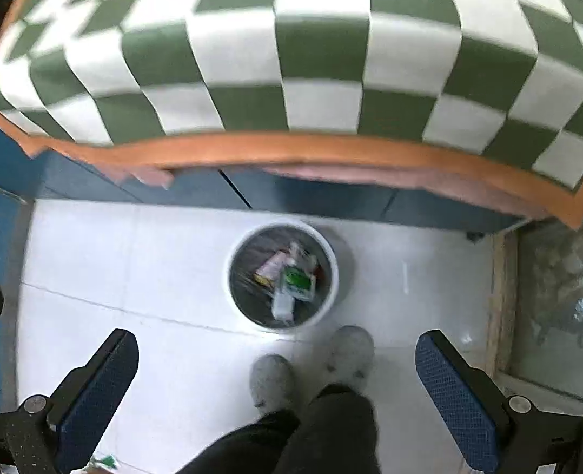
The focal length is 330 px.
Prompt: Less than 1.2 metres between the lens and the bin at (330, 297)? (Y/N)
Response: Y

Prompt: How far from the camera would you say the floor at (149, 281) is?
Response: around 98.5 centimetres

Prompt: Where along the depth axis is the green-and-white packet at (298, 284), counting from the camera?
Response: around 83.5 centimetres

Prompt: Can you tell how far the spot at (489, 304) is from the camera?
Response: around 88.9 centimetres

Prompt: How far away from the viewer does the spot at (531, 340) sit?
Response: around 71.4 centimetres

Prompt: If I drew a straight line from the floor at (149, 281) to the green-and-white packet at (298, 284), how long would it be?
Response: around 48.7 centimetres

